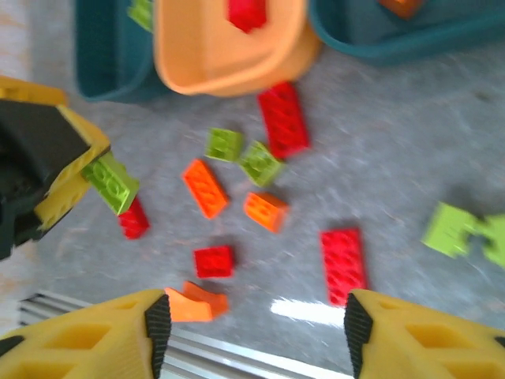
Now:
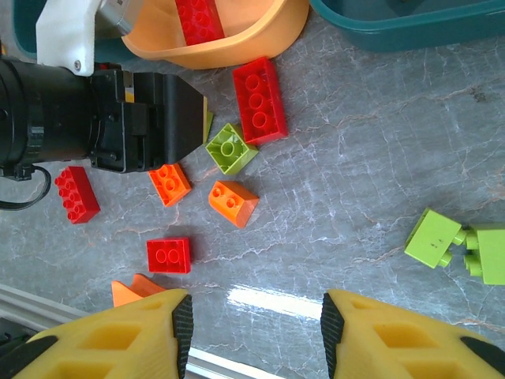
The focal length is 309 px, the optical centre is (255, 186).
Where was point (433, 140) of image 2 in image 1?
[444, 140]
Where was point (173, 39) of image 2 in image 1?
[205, 74]
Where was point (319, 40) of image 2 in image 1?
[333, 62]
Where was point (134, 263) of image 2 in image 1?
[183, 271]
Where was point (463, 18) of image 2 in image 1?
[449, 35]
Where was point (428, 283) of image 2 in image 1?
[452, 272]
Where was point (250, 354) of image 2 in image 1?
[293, 349]
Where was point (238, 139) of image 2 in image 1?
[266, 154]
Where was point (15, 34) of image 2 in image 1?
[78, 84]
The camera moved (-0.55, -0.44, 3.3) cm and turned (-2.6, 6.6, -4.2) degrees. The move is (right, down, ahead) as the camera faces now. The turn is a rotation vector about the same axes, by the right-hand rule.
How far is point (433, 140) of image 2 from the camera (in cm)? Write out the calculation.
Match in image 1: (444, 140)
Lens distortion: small
Without the rotation = (444, 140) rotated by (2.6, -6.6, 4.2) degrees = (402, 141)
Parallax in x = 402 - 433 = -31 px
Pixels from centre = 402 - 255 = 147 px
Depth = (focal length * move right - pixels from centre * move ahead) / parallax = (309 * (-0.55) - 147 * 3.3) / (-31) = (-169.95 - 485.1) / (-31) = -655.05 / (-31) = 21.1 cm
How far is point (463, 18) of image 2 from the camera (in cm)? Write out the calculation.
Match in image 1: (449, 35)
Lens distortion: small
Without the rotation = (449, 35) rotated by (2.6, -6.6, 4.2) degrees = (416, 41)
Parallax in x = 416 - 463 = -47 px
Pixels from centre = 416 - 255 = 161 px
Depth = (focal length * move right - pixels from centre * move ahead) / parallax = (309 * (-0.55) - 161 * 3.3) / (-47) = (-169.95 - 531.3) / (-47) = -701.25 / (-47) = 14.9 cm
